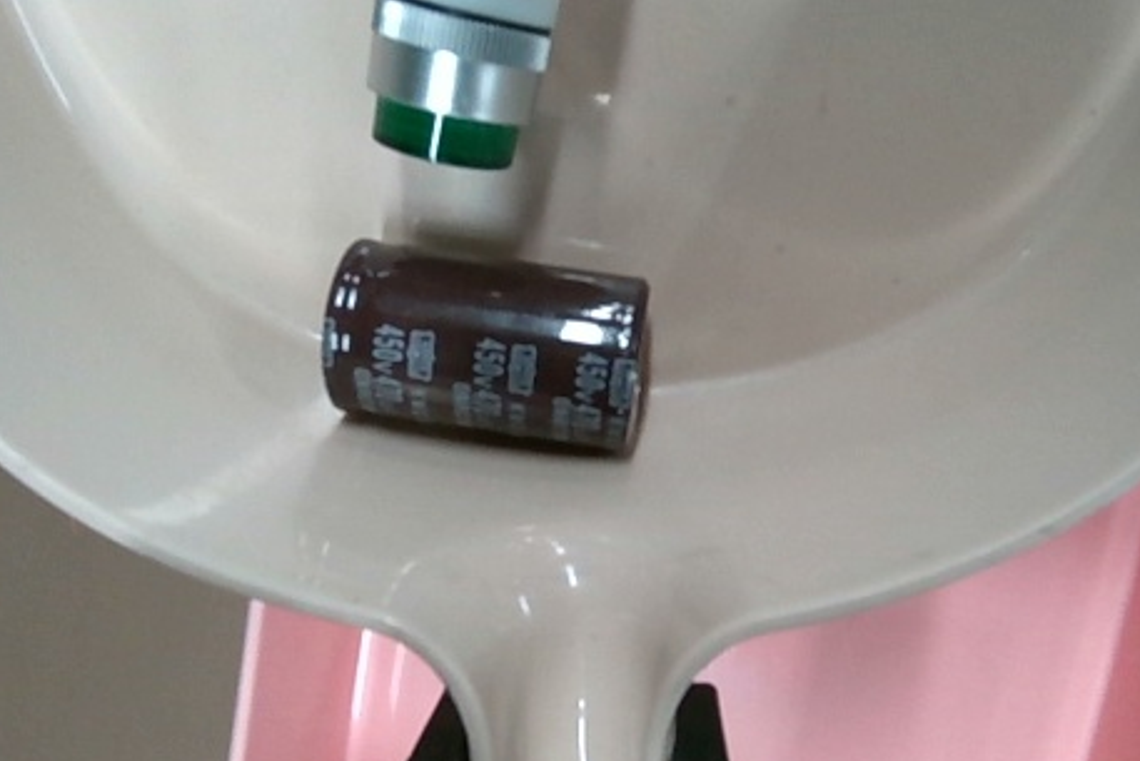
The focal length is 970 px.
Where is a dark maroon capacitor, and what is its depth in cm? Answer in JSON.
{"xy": [435, 340], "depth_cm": 15.5}
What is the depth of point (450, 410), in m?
0.159
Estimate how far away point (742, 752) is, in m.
0.397
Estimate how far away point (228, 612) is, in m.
0.402
